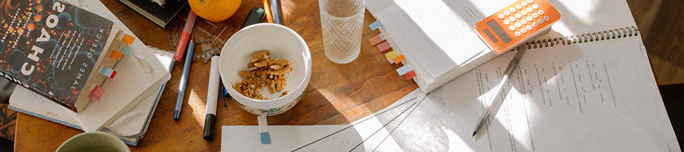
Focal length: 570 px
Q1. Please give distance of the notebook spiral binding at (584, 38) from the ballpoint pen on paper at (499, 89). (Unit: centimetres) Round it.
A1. The distance of the notebook spiral binding at (584, 38) from the ballpoint pen on paper at (499, 89) is about 15 cm.

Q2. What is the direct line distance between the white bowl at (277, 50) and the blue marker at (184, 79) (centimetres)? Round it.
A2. As the crow flies, the white bowl at (277, 50) to the blue marker at (184, 79) is 14 cm.

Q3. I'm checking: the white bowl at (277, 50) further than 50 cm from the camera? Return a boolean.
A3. True

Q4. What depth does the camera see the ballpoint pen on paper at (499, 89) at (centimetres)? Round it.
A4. The ballpoint pen on paper at (499, 89) lies at roughly 77 cm from the camera.

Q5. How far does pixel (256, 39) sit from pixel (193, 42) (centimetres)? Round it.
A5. Going straight from pixel (193, 42) to pixel (256, 39) covers 12 cm.

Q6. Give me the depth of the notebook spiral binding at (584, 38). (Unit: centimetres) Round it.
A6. The notebook spiral binding at (584, 38) lies at roughly 81 cm from the camera.

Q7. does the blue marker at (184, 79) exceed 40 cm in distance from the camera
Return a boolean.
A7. True

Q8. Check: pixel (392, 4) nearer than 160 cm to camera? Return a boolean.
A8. True

